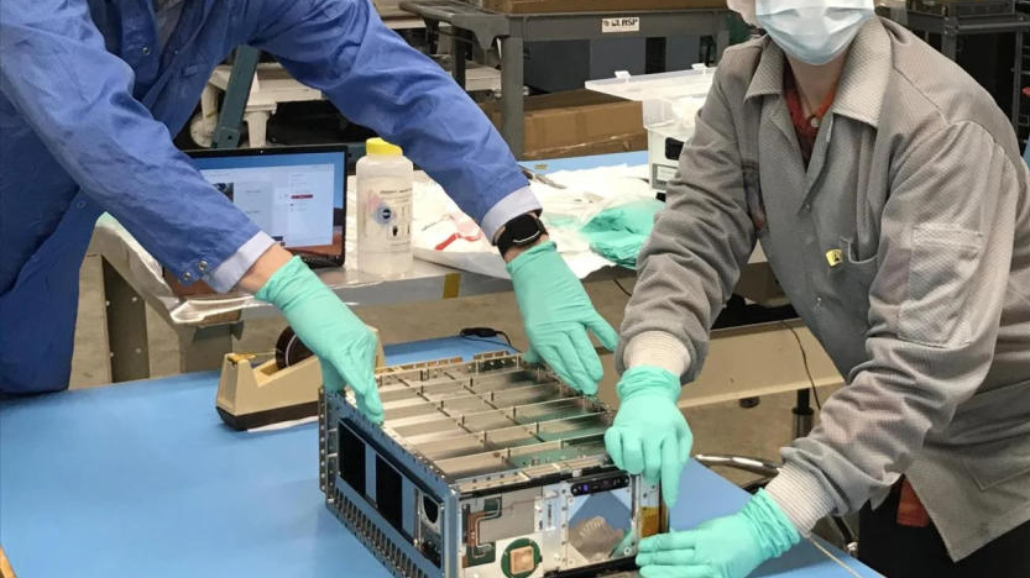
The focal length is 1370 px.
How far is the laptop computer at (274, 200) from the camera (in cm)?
197.9
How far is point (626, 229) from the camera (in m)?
2.156
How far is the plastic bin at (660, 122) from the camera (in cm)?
238.9
